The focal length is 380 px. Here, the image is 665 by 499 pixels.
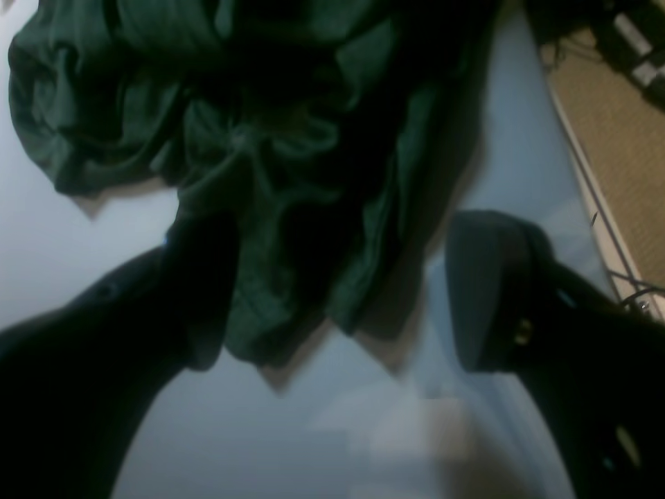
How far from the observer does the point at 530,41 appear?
0.134 m

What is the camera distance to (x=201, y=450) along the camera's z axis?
188 millimetres

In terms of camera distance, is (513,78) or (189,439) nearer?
(513,78)

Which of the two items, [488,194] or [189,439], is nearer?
[488,194]

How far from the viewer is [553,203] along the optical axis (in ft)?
0.404

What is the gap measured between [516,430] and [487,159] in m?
0.094

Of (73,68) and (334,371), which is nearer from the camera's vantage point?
(334,371)

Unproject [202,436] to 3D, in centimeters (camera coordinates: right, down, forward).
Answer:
(-6.4, 9.3, 18.8)

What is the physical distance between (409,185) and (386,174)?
11 millimetres

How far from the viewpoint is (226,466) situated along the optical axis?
7.01 inches

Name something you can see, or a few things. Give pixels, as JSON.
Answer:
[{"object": "t-shirt", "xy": [235, 125]}]

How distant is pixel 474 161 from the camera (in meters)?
0.138

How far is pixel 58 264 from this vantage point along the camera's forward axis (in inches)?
11.55

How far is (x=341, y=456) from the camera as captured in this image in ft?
0.486

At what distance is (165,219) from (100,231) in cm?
7.2

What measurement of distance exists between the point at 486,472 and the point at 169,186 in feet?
0.701

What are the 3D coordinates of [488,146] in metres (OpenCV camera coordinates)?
(0.057, -0.038, 0.136)

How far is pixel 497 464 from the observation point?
11.9cm
